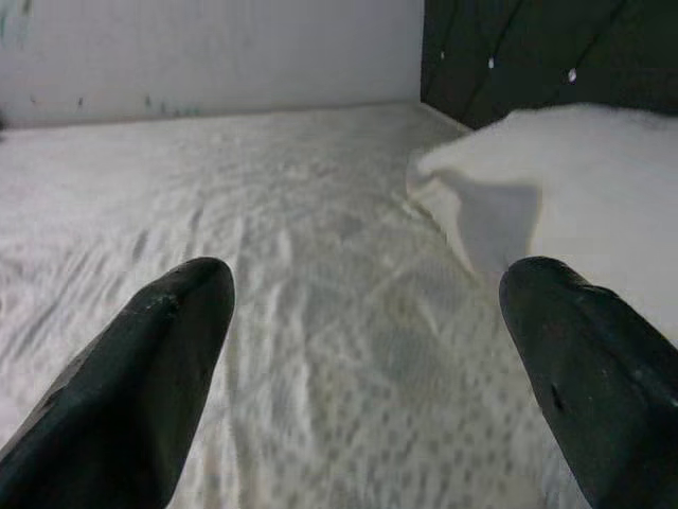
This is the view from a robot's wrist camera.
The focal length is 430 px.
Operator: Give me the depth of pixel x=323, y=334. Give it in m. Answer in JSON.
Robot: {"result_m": 0.431}
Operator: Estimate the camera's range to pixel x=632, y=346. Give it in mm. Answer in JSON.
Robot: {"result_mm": 63}
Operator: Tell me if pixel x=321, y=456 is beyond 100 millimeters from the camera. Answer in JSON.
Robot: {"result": true}
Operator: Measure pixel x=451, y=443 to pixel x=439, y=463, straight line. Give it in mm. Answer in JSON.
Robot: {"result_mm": 21}
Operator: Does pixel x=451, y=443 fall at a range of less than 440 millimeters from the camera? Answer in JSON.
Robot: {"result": true}
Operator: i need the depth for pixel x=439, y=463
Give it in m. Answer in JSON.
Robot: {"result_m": 0.311}
